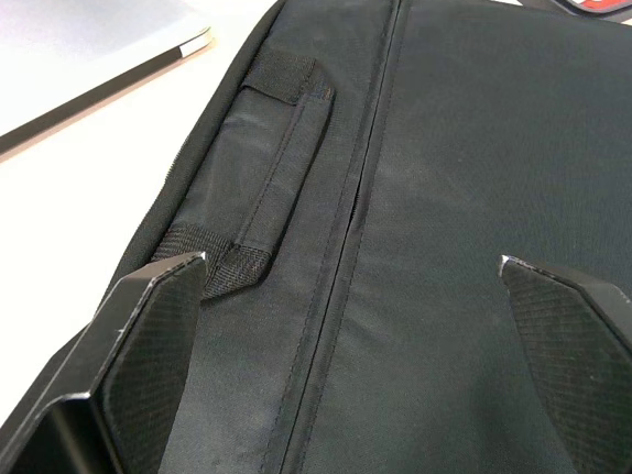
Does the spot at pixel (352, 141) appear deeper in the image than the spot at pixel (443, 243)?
Yes.
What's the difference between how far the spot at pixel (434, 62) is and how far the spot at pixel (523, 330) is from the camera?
Something like 17.2 cm.
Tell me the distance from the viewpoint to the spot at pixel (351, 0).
Around 30.7 cm.
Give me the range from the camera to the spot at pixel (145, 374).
Looks like 6.8 cm.
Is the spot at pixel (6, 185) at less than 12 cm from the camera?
No.
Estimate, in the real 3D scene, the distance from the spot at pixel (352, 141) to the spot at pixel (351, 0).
Roughly 13.8 cm.
